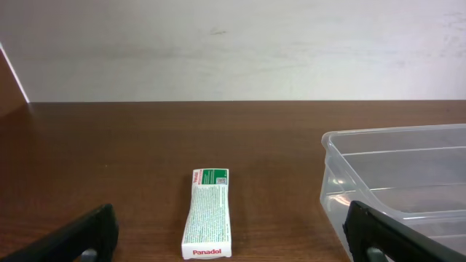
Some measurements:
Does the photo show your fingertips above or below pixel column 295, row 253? above
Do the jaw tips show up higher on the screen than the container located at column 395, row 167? no
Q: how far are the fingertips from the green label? 22.9 cm
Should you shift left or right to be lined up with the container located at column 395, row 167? right
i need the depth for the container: 32.2 cm
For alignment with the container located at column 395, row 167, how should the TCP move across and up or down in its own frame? right: 22.3 cm, then down: 11.4 cm
